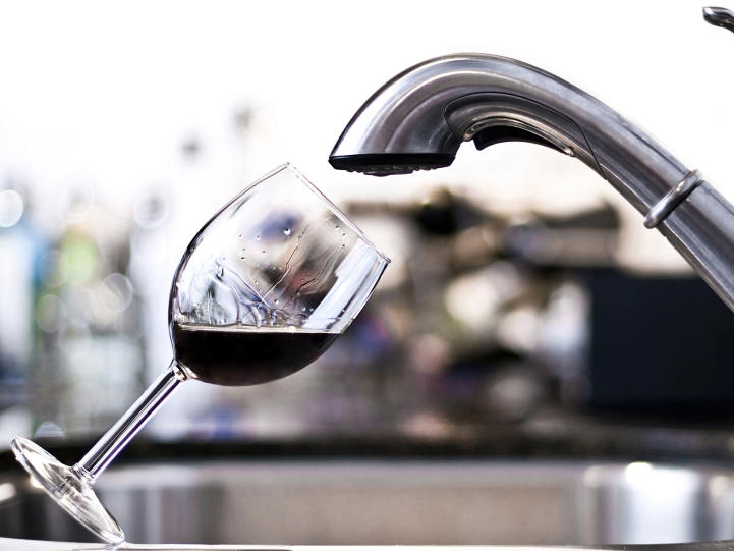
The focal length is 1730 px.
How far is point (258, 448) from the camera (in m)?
1.204
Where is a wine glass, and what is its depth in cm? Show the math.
Position in the image: (237, 317)
Opposite edges: (57, 500), (338, 210)
Size in the image = √((338 − 57)² + (500 − 210)²) = 404 px
True size ≈ 19.4 cm
Distance = focal length × true size ÷ size in the image = 1730 × 19.4 ÷ 404 = 83.1 cm
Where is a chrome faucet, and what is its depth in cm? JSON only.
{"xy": [727, 242], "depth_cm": 78.5}
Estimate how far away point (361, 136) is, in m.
0.790
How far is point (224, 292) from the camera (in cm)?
82.5
